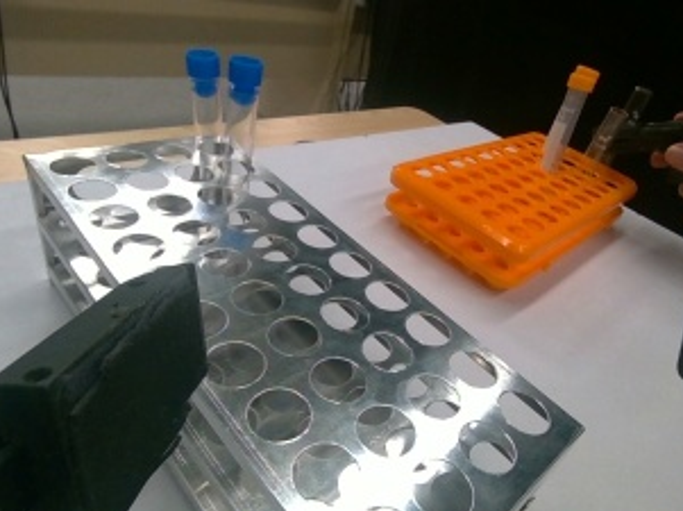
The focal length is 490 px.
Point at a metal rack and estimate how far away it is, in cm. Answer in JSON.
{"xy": [296, 341], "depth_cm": 17.1}
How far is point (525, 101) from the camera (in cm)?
128.3
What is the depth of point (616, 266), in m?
0.434
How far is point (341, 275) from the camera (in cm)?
20.7
